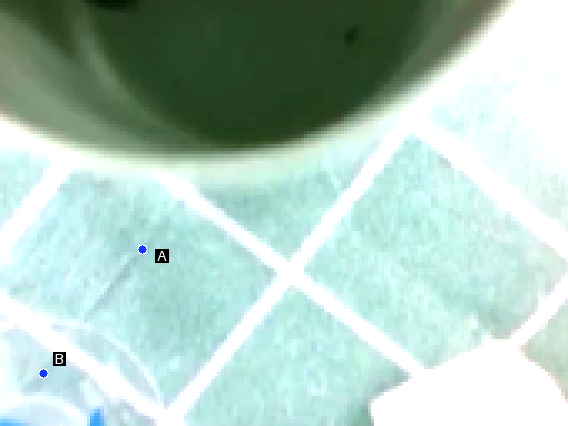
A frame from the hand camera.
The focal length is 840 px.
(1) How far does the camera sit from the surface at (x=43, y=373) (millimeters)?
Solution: Approx. 197 millimetres.
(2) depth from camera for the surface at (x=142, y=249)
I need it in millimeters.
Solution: Approx. 193 millimetres.
